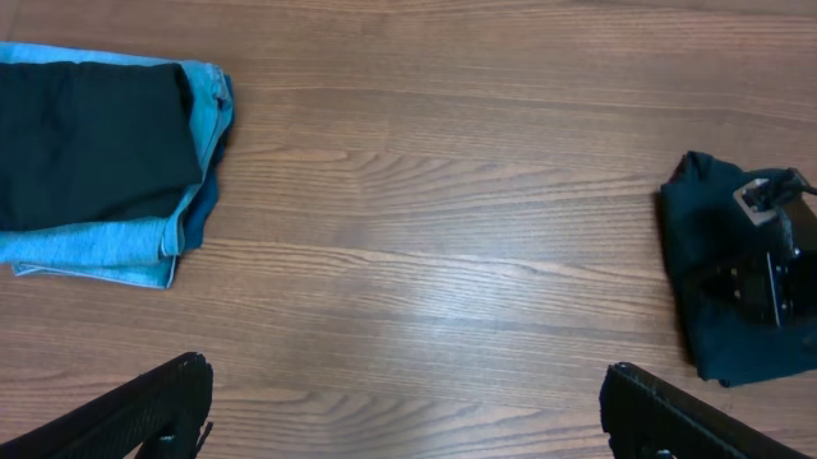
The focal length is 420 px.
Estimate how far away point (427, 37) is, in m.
0.56
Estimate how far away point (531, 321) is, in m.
0.47
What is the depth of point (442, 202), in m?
0.51
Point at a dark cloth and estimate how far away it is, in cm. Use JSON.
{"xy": [744, 352], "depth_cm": 44.2}
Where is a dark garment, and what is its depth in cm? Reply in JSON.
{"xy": [100, 163], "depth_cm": 39.7}
